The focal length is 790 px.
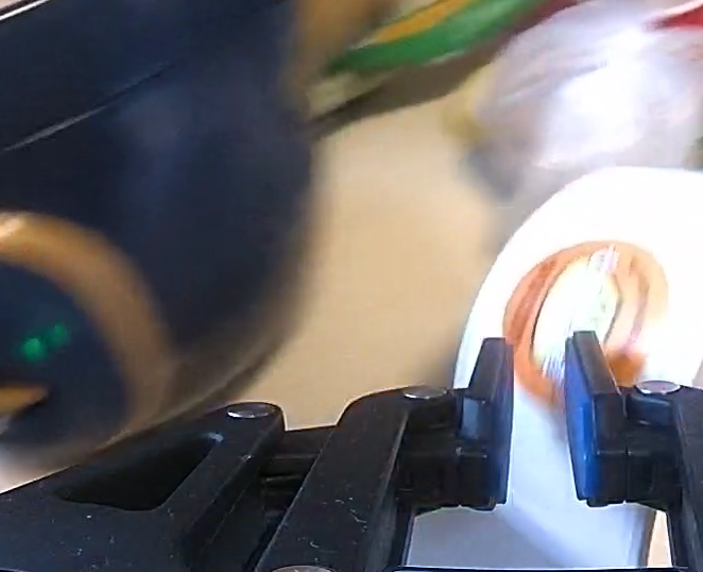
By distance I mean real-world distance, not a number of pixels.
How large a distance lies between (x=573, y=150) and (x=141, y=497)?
266mm

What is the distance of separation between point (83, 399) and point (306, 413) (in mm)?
101

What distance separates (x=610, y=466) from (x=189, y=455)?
0.054m

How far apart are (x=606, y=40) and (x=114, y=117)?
0.790ft

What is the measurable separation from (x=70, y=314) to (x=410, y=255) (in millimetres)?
191

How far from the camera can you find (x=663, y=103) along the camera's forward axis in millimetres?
315

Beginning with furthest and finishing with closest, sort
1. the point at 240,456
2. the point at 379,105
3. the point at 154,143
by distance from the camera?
1. the point at 379,105
2. the point at 154,143
3. the point at 240,456

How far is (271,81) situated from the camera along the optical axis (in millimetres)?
244

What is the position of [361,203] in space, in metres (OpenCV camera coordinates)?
(0.005, -0.042, 0.408)

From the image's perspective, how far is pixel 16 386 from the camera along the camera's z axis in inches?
9.23

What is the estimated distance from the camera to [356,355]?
331 millimetres

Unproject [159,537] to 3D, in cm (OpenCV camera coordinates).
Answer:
(-2.0, 2.5, 7.4)

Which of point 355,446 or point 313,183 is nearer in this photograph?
point 355,446

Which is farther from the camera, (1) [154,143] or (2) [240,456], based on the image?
(1) [154,143]

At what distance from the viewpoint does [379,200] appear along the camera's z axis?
0.408 metres

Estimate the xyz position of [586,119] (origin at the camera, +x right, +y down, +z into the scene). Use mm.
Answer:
(98, -70, 318)

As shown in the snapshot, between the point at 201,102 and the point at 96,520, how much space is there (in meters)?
0.164

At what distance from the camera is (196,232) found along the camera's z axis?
23.6 centimetres

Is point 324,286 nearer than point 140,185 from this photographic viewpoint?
No

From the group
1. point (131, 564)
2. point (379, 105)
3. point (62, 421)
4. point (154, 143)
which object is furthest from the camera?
point (379, 105)

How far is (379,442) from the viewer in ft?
0.302

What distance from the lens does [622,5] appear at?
0.362 meters

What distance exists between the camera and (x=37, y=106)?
0.192m
